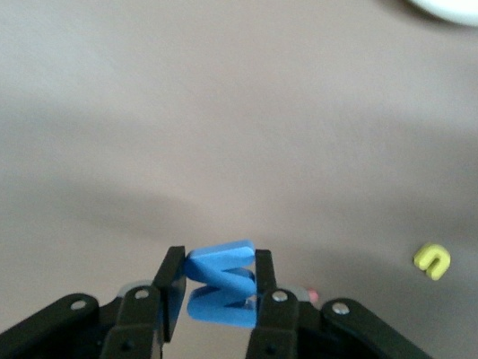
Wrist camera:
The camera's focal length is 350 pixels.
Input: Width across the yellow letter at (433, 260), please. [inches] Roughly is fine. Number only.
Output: 1
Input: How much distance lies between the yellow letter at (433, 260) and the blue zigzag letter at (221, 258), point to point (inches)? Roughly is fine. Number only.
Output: 9
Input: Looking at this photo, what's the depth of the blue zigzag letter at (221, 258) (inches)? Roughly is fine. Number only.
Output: 6
